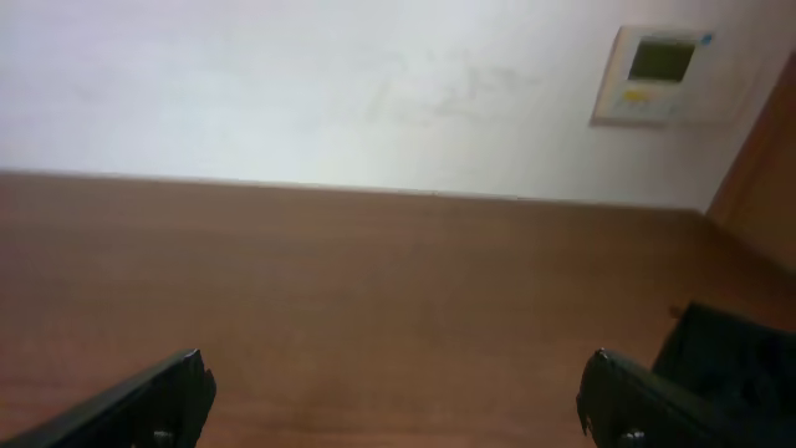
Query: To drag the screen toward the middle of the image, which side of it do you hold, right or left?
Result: Left.
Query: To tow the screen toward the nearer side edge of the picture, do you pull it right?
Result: Yes.
